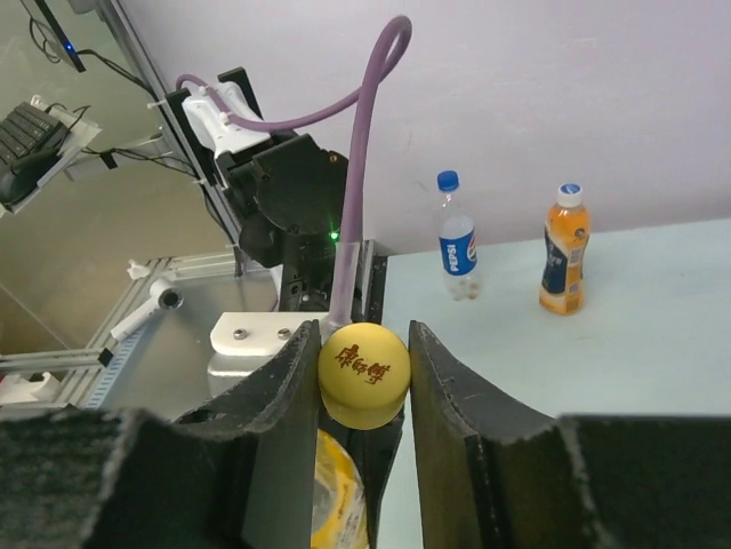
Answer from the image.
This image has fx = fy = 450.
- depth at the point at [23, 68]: 0.795 meters.
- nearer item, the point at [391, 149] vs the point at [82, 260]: The point at [391, 149].
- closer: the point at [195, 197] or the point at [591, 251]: The point at [591, 251].
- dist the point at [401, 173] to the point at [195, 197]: 0.481 meters.
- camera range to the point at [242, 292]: 0.933 meters.
